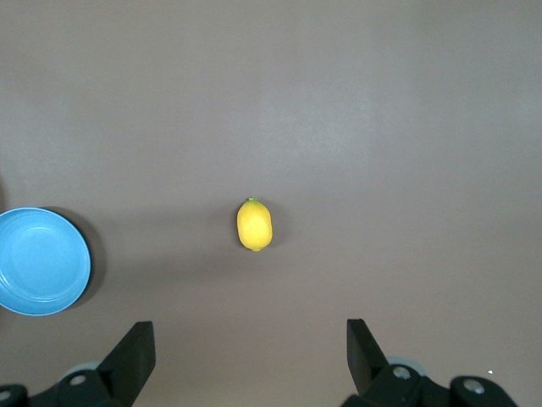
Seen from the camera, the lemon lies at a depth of 21.3 in.
